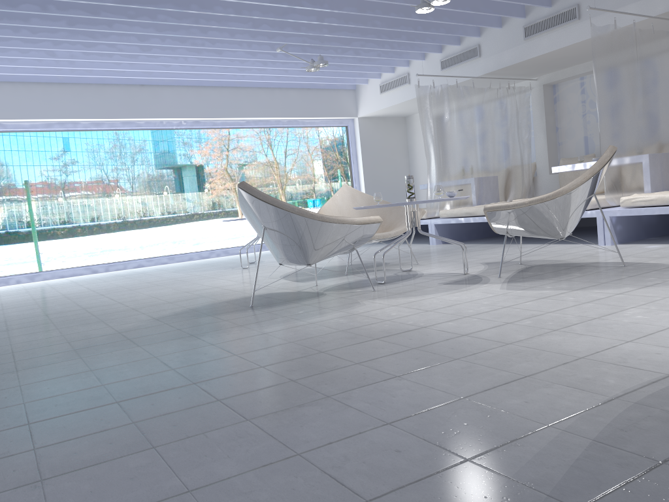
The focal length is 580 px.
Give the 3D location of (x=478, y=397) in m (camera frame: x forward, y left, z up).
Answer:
(1.55, -0.39, -0.39)

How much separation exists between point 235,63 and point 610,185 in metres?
4.71

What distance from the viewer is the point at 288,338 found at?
2507 mm

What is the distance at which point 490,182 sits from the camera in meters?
7.31

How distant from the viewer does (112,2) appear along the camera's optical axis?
16.2 feet

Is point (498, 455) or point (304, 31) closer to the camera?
point (498, 455)

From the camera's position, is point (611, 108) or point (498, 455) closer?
point (498, 455)

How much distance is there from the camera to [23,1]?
489 centimetres

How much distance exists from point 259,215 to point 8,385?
5.57 ft

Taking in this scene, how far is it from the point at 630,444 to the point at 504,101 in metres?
6.76

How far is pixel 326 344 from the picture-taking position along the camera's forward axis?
2327mm

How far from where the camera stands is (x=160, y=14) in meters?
5.48

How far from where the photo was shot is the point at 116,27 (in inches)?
221

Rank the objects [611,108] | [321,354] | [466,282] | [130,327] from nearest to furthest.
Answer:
[321,354], [130,327], [466,282], [611,108]

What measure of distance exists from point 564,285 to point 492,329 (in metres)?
1.07

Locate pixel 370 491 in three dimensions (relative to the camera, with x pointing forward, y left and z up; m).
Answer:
(1.10, -0.07, -0.46)

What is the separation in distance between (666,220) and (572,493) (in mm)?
5037

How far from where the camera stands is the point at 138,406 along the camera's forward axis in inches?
69.7

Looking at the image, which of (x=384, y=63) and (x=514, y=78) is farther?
(x=384, y=63)

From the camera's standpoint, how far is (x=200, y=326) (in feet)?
9.90

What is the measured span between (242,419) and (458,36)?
690 centimetres

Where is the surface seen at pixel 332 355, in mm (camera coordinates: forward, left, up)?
(2151, 6, -387)

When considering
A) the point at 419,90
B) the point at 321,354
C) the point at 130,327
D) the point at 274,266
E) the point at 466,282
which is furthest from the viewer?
the point at 419,90
